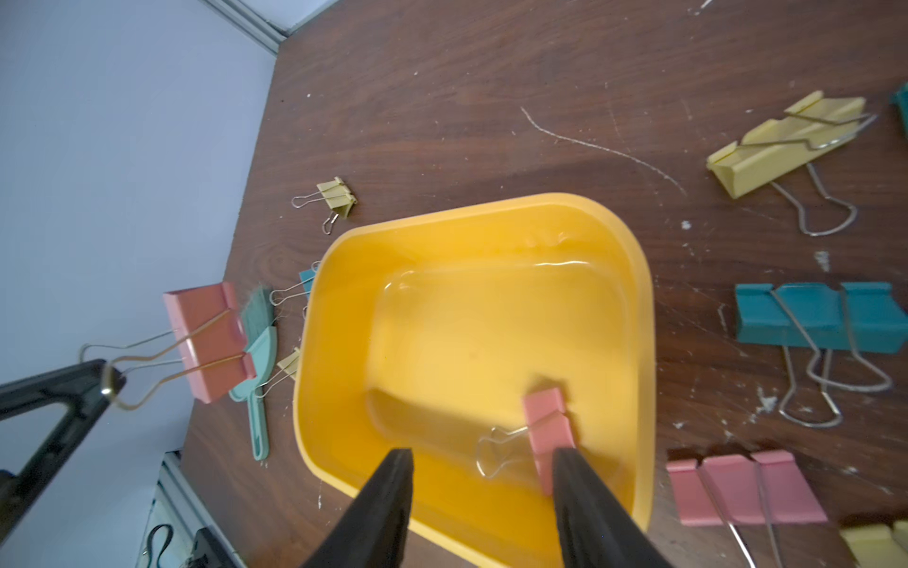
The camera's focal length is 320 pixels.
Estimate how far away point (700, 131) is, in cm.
18.9
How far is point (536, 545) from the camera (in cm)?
15.5
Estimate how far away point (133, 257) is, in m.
0.492
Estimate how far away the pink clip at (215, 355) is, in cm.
15.0
